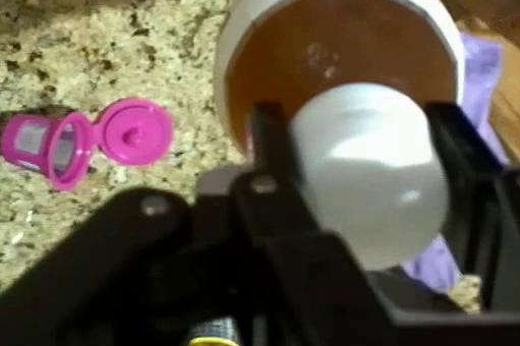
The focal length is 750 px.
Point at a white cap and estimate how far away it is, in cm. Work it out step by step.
Location: (370, 168)
Endpoints: (341, 85), (401, 261)
Size in the image = sqrt((401 - 341)^2 + (261 - 85)^2) = 186 px
Actual size: about 3.8 cm
Distance = focal length * actual size / size in the image = 750 * 3.8 / 186 = 15.3 cm
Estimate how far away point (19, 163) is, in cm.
49.3
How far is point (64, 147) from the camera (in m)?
0.509
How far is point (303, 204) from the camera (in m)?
0.125
